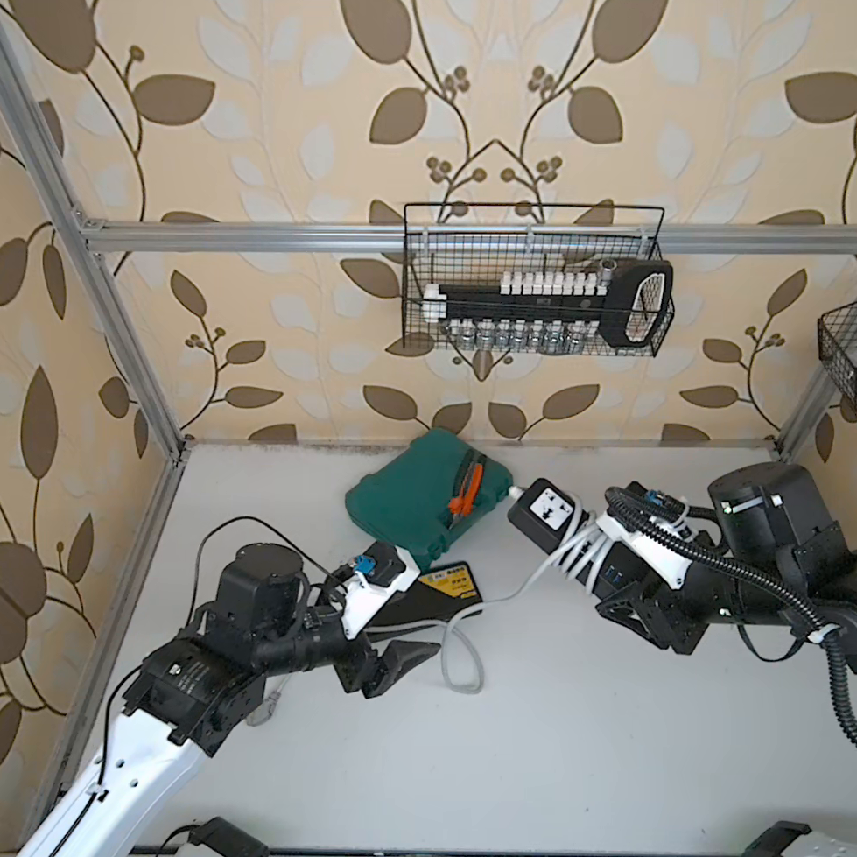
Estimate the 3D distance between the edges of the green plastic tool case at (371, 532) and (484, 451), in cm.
23.1
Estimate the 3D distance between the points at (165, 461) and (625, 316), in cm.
90.5
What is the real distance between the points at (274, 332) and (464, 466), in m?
0.39
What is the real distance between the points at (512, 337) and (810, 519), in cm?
53.1
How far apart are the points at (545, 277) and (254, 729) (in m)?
0.72
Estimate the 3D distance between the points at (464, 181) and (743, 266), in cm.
45.1
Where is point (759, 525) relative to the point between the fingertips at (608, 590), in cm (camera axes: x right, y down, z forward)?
6.2, -7.1, -18.3
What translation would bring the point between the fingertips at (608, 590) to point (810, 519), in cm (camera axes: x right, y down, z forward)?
9.2, -7.5, -19.6
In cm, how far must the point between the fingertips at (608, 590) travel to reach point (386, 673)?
23.8
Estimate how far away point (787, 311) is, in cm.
104.5
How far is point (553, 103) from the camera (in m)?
0.81
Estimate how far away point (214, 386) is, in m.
1.17
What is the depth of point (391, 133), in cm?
84.4
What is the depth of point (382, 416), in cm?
122.3
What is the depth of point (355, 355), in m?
1.11
